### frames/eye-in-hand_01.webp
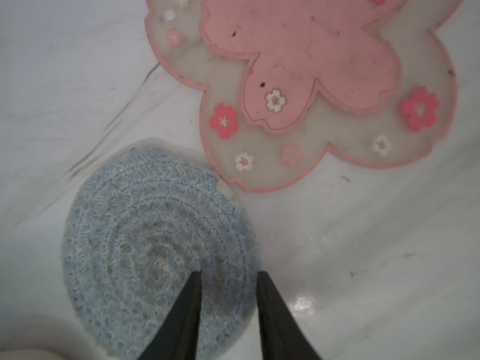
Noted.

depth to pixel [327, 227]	0.11 m
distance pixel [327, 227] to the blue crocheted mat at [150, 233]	0.09 m
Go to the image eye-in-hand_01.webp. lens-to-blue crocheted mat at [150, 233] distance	0.10 m
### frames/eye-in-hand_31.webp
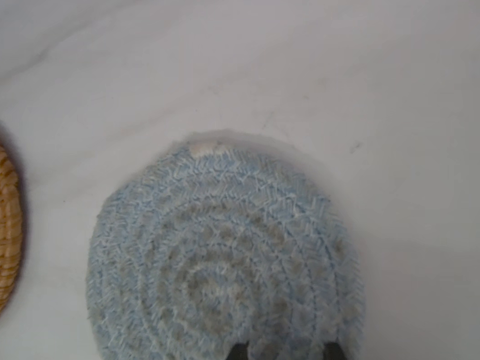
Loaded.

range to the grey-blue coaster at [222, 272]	0.11 m
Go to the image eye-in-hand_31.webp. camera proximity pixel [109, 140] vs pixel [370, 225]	Pixel [370, 225]
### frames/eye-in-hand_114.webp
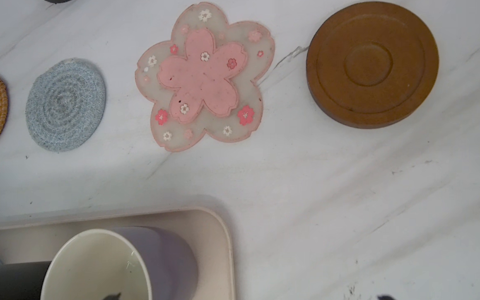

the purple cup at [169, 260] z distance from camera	0.21 m
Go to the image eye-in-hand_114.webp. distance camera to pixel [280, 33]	0.28 m
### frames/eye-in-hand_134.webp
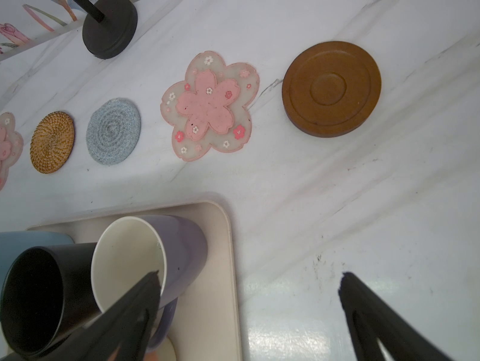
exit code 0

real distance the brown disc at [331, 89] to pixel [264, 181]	0.13 m
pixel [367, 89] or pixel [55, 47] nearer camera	Pixel [367, 89]
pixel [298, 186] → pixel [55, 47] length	0.55 m
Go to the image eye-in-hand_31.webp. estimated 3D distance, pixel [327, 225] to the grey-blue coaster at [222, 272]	0.04 m
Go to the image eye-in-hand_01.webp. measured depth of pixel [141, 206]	0.10 m
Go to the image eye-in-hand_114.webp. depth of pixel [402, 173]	0.23 m
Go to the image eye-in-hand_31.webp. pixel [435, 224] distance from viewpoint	0.09 m
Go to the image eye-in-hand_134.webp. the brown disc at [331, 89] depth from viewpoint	0.23 m
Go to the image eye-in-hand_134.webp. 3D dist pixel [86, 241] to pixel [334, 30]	0.45 m
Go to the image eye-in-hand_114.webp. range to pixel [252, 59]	0.28 m
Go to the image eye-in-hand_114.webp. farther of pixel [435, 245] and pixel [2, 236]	Pixel [2, 236]
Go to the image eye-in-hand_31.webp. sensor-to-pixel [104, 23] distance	0.14 m
